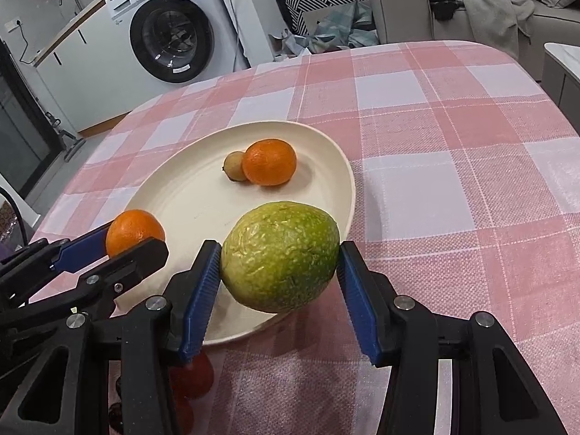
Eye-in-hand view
### check: width of the green-yellow fruit < 0.023 meters?
no

